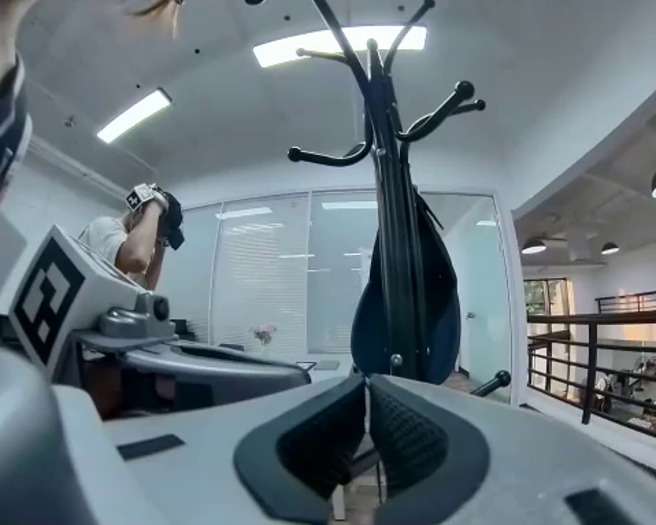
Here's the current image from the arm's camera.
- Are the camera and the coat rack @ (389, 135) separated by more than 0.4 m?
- No
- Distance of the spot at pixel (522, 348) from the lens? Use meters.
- ~1.37 m
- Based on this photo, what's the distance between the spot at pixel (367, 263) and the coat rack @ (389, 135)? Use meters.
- ~1.71 m
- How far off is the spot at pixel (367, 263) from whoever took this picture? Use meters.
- ~1.92 m
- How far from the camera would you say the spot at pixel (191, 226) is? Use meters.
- ~2.51 m
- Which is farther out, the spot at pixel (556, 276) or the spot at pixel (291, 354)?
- The spot at pixel (556, 276)
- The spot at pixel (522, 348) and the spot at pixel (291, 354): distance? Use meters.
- ~2.30 m
